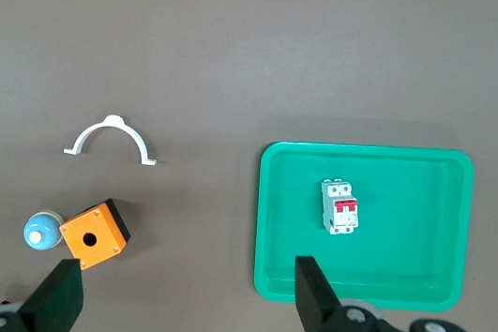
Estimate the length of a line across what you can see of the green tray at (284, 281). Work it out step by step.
Physical size ~ 33.0 cm
Edge pixels: (256, 219), (468, 232)
Apparent size = sqrt((468 - 256)**2 + (232 - 219)**2) = 212 px
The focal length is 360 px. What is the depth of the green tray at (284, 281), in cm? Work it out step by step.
Distance from the camera = focal length * physical size / apparent size = 360 * 33.0 / 212 = 56.0 cm
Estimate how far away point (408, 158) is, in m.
0.586
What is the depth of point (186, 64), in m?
0.593
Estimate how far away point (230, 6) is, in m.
0.582
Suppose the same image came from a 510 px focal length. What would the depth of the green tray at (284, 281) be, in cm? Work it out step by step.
Distance from the camera = focal length * physical size / apparent size = 510 * 33.0 / 212 = 79.4 cm
